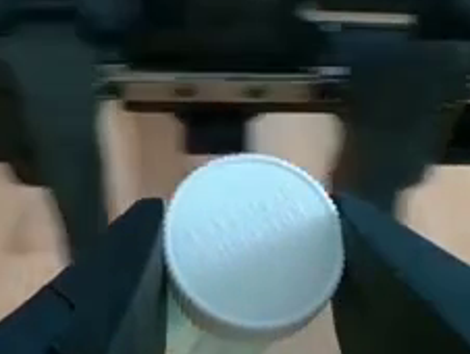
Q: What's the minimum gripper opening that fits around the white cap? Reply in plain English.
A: The width of the white cap is 0.025 m.
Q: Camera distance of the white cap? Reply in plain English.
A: In camera coordinates, the white cap has a depth of 0.092 m.
